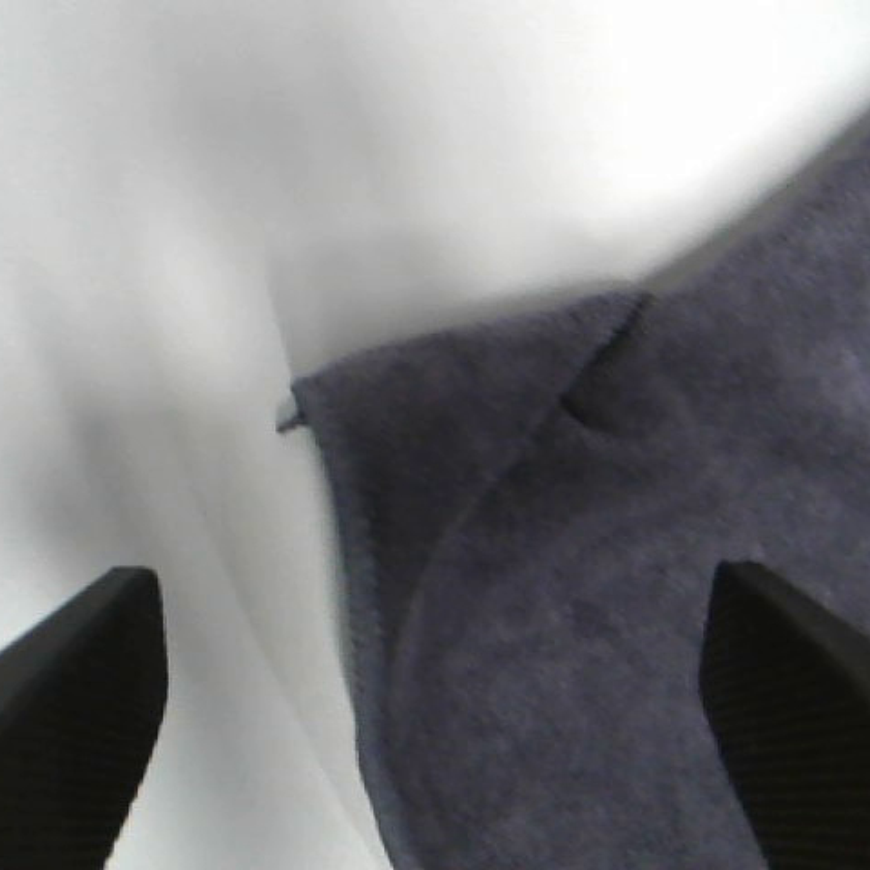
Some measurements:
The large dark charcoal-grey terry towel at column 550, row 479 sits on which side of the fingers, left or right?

right

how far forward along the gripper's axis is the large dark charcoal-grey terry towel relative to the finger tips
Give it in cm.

about 8.3 cm

